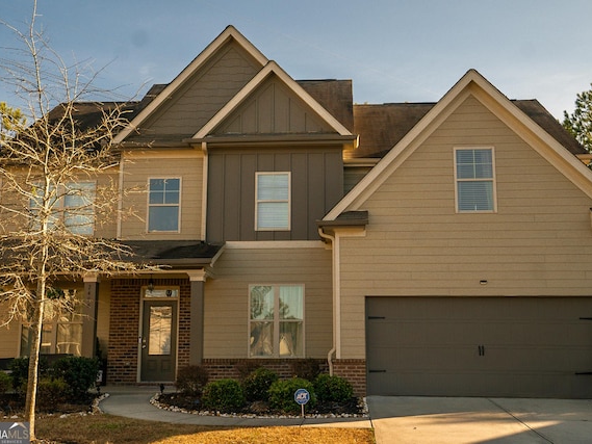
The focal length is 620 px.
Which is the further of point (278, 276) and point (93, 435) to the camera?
point (278, 276)

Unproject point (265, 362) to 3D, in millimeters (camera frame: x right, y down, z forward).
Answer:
(-697, 3245, 14313)

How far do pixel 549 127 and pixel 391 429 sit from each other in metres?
10.5

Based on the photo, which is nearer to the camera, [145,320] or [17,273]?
[17,273]

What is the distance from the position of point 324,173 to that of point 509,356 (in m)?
5.90

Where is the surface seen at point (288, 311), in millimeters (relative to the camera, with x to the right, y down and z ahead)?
(-171, 2106, 14578)

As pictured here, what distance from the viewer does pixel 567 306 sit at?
493 inches

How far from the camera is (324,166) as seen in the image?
49.5 ft

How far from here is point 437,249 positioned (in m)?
12.7

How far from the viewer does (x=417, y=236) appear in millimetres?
12764

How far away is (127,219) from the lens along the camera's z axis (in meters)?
15.2

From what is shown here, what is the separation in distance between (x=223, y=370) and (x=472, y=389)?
5553 millimetres

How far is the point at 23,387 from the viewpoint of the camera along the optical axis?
12044 mm

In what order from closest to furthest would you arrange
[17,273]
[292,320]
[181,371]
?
[17,273] < [181,371] < [292,320]

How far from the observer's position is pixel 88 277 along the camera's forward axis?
13.9m

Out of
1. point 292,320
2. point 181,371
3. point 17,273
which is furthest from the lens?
point 292,320

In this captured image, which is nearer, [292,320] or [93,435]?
[93,435]

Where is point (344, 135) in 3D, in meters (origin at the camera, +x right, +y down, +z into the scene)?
(1.17, -2.06, 14.76)

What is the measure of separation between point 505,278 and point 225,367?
6.52 m

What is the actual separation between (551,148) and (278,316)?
276 inches

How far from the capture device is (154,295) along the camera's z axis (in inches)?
614

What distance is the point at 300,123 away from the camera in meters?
15.3

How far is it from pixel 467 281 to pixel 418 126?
3339 mm
